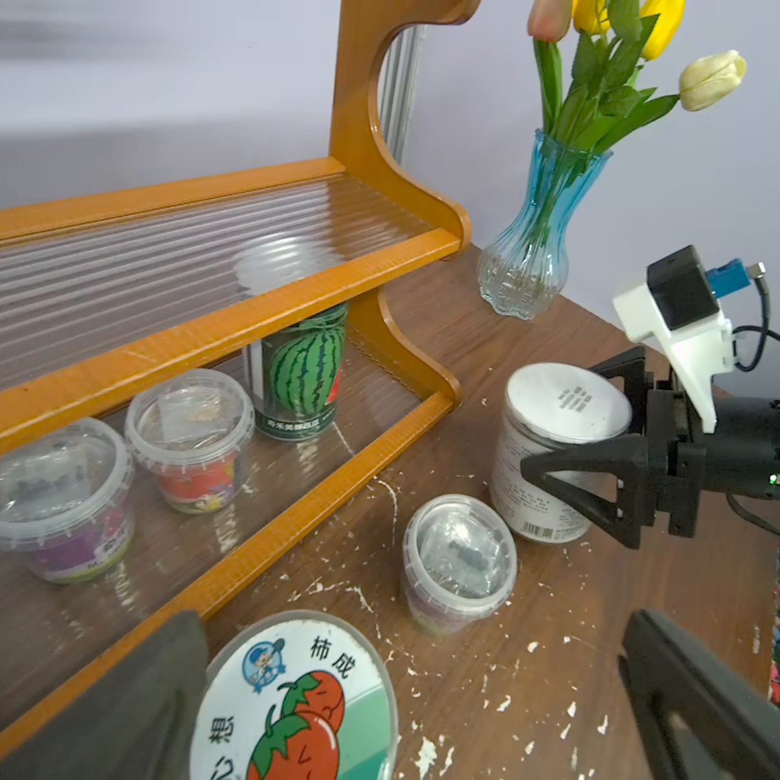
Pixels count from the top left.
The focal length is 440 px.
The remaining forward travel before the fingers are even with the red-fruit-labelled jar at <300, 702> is 4.1 cm.
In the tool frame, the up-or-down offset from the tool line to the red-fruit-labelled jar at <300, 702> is 9.8 cm down.
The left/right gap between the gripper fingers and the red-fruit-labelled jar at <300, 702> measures 4.4 cm left.
